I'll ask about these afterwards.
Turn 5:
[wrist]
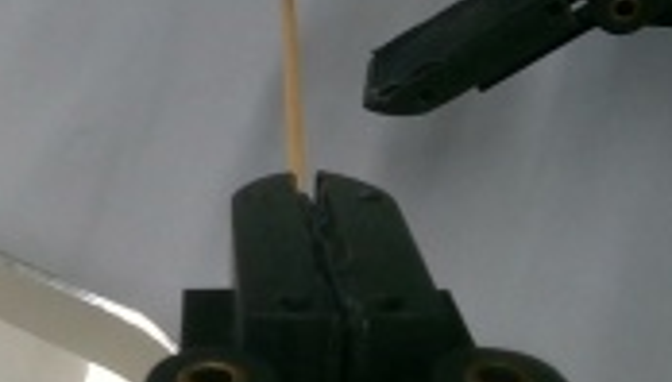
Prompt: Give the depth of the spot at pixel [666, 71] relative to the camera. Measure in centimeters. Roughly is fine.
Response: Approximately 23 cm.

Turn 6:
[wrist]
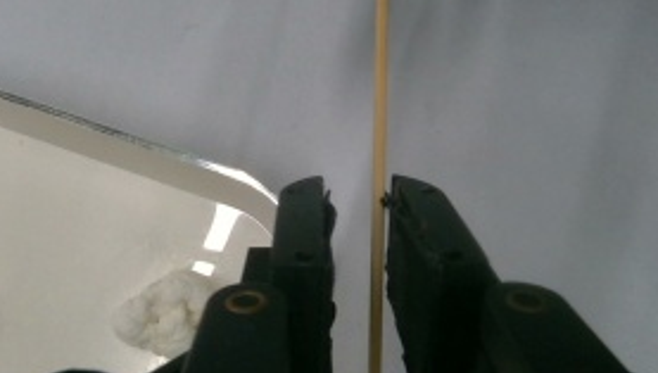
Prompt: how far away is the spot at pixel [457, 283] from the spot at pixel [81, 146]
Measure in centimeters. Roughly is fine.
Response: Approximately 12 cm.

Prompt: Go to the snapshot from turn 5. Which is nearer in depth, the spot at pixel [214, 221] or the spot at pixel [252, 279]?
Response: The spot at pixel [252, 279].

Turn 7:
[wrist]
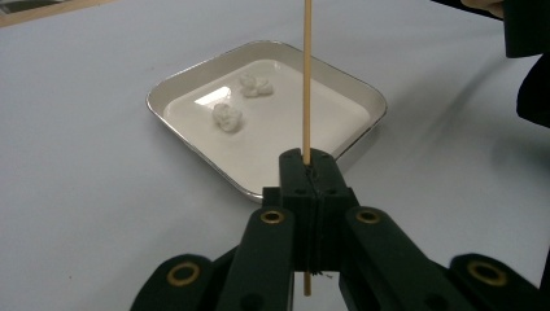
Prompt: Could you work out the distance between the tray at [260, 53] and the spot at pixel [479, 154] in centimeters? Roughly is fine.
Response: Approximately 21 cm.

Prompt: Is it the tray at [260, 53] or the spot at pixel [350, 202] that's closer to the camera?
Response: The spot at pixel [350, 202].

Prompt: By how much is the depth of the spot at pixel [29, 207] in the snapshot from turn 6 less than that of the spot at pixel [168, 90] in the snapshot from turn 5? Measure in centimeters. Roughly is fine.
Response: 5 cm.

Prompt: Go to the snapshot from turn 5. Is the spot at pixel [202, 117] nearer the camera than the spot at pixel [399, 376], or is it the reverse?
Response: The spot at pixel [399, 376].

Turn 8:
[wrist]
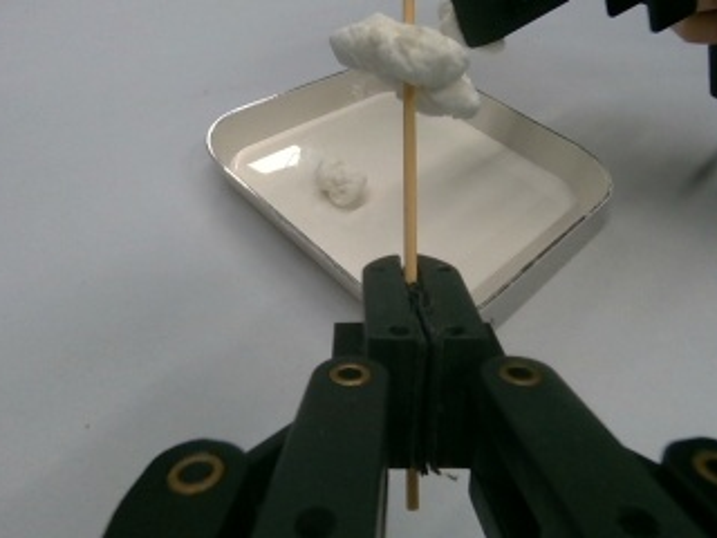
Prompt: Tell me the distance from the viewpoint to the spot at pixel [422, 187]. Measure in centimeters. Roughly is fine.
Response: Approximately 24 cm.

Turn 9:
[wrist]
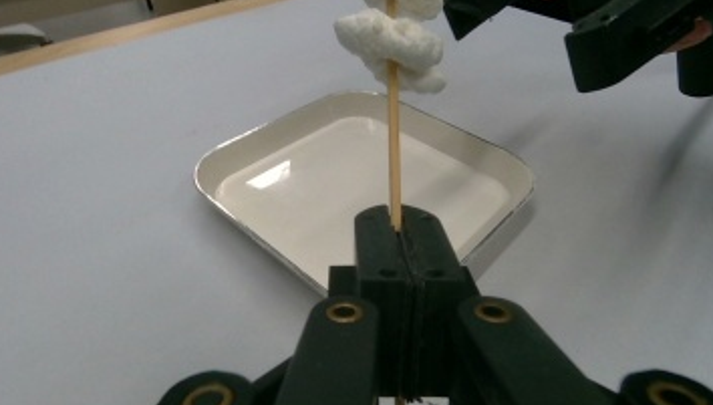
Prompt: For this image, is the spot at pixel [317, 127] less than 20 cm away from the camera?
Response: No.

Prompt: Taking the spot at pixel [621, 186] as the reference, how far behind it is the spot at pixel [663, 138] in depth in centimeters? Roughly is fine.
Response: Approximately 5 cm.

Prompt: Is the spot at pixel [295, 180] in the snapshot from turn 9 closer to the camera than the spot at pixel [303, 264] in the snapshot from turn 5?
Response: No.

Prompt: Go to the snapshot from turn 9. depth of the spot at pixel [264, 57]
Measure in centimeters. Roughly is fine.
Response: Approximately 39 cm.

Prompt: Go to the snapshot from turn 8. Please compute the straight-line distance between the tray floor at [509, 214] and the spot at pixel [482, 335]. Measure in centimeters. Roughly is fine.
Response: Approximately 17 cm.

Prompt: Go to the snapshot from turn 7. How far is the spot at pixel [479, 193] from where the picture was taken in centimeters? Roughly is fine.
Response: Approximately 19 cm.

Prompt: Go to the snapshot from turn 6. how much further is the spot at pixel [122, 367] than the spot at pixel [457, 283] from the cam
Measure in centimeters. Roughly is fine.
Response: Approximately 7 cm.

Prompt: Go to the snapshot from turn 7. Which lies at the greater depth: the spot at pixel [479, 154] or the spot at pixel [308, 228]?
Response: The spot at pixel [479, 154].

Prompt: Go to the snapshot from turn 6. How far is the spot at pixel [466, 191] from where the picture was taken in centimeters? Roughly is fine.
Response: Approximately 16 cm.

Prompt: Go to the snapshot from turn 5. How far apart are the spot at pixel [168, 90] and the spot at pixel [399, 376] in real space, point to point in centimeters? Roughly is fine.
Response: Approximately 14 cm.

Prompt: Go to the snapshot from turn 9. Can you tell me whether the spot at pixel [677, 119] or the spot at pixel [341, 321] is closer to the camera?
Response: The spot at pixel [341, 321].

